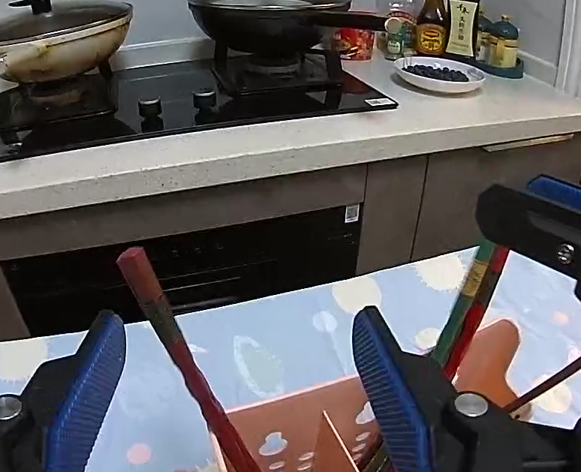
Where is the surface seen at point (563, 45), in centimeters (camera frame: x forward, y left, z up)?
(89.7, -66.7, 42.9)

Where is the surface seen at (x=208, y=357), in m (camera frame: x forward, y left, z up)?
(0.398, 0.071, -0.109)

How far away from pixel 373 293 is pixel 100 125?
51.7 centimetres

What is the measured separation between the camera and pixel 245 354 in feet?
1.331

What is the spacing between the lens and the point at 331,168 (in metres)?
0.694

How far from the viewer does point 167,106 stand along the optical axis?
0.766 meters

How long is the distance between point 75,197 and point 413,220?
570 mm

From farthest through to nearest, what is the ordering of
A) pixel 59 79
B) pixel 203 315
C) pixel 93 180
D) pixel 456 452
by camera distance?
pixel 59 79 > pixel 93 180 > pixel 203 315 > pixel 456 452

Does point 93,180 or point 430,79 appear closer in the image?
point 93,180

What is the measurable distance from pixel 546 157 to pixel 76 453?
1.001 metres

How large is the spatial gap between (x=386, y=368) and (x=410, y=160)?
68.2 centimetres

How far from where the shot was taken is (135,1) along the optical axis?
0.946m

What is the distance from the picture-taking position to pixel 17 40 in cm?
59.7

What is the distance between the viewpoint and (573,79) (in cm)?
90.4

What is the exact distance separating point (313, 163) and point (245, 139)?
0.105 m

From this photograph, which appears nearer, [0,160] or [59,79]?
[0,160]

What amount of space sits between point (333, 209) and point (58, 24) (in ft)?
1.819

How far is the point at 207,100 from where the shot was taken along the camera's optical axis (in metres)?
0.717

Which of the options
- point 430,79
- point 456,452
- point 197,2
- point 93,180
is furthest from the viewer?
point 430,79

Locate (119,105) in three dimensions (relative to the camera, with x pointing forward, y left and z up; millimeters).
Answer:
(775, 308, 236)

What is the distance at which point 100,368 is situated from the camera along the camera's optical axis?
101 millimetres

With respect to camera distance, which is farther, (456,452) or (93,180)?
(93,180)

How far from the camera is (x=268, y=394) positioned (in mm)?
379
